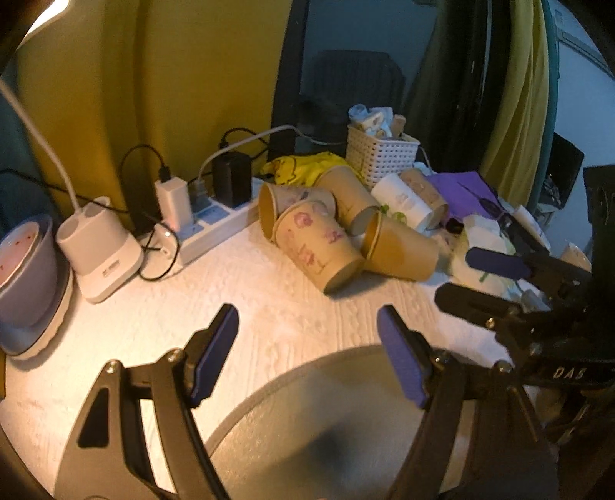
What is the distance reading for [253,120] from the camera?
28.4 cm

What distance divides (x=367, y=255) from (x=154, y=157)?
268 mm

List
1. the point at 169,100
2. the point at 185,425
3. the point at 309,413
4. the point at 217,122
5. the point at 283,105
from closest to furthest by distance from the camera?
1. the point at 185,425
2. the point at 309,413
3. the point at 169,100
4. the point at 217,122
5. the point at 283,105

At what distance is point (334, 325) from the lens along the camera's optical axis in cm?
21.5

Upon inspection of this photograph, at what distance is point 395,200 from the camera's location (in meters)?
0.30

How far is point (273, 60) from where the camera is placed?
0.768ft

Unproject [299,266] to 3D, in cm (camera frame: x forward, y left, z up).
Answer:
(24.0, 0.7, -1.7)

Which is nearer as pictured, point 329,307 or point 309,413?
point 309,413

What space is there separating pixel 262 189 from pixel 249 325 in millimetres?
169

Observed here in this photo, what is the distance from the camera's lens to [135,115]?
0.608ft

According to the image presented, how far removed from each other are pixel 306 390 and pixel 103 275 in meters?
0.26

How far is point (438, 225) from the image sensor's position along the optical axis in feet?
1.15

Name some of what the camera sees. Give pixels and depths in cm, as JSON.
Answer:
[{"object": "white cup", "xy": [404, 200], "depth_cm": 29.9}, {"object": "plain brown cup", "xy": [400, 246], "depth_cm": 23.0}]

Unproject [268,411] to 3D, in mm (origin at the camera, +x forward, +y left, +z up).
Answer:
(145, 28, -121)

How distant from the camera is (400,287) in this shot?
0.842ft

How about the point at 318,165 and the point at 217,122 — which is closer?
the point at 217,122

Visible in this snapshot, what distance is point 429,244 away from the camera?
0.770 ft

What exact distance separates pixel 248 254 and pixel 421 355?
0.767 feet
